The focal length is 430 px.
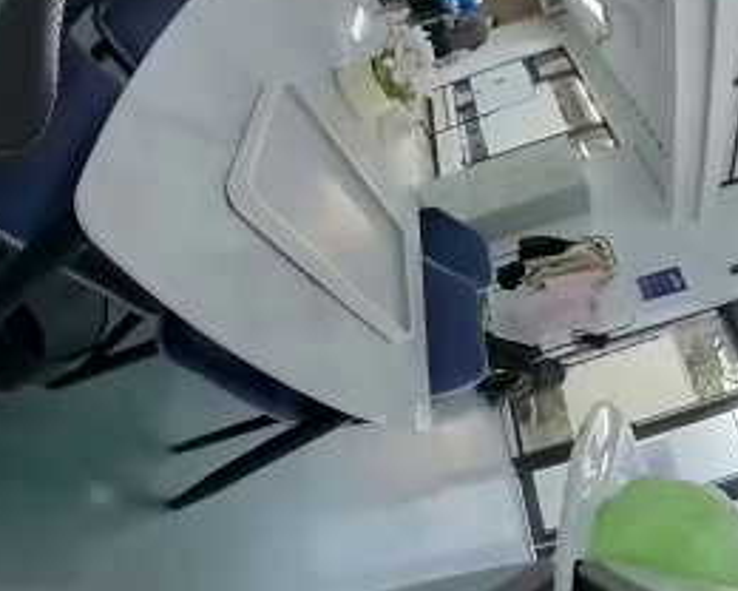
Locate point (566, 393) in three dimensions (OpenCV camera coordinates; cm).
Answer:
(184.6, 94.3, 377.7)

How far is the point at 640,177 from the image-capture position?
4.275 meters

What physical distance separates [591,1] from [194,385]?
16.716 ft

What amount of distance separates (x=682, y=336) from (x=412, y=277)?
148.54 inches

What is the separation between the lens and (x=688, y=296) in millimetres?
3349

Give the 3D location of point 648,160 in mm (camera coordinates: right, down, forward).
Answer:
(3086, -1728, 4255)

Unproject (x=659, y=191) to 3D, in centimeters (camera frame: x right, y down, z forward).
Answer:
(310.9, -130.1, 404.9)

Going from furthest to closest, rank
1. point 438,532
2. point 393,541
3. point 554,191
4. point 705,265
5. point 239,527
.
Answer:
1. point 554,191
2. point 705,265
3. point 438,532
4. point 393,541
5. point 239,527

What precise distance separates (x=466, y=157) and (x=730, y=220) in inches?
136.43

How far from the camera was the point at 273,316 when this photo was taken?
0.525m

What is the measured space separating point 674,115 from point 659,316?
1.894 meters

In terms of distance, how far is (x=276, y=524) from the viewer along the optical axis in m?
1.332

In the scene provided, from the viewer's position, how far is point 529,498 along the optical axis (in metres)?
3.533

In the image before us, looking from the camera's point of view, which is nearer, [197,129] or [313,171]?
[197,129]

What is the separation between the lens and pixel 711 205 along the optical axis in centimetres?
354.4

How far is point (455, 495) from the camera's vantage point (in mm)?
2505

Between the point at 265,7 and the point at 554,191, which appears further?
the point at 554,191

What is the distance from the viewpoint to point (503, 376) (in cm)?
364.8

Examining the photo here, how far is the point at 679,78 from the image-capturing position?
2.629 m

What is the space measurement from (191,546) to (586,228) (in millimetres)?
4503

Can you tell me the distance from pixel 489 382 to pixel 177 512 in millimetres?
3038

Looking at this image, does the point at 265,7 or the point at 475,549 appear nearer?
the point at 265,7

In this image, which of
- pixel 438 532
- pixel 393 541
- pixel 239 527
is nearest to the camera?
pixel 239 527
